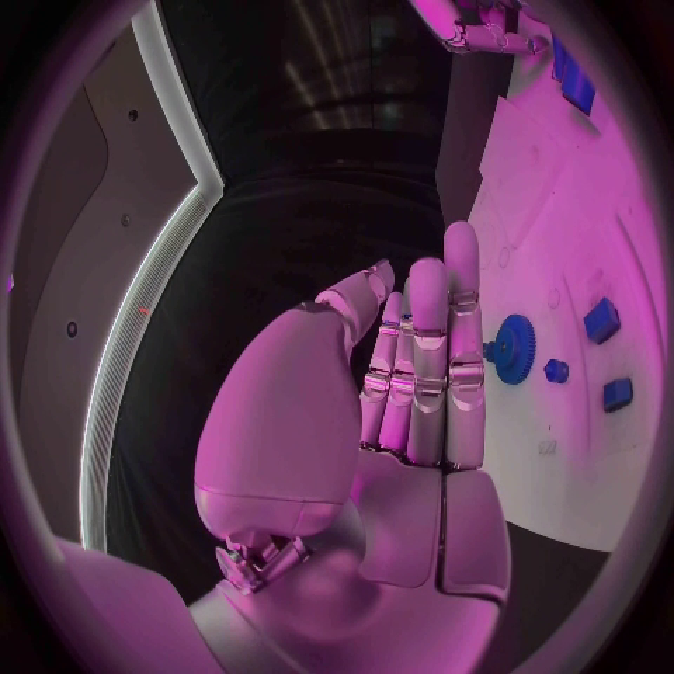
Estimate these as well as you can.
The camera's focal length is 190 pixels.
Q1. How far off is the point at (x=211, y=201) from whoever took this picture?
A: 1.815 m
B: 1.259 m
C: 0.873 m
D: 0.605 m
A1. B

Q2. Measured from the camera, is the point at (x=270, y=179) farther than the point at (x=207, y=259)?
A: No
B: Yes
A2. B

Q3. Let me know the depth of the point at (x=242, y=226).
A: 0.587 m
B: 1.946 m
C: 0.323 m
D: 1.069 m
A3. D

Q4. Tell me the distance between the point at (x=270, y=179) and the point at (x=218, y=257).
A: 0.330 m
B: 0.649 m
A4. B

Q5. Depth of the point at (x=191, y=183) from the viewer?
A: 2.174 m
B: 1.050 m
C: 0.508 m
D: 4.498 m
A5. B

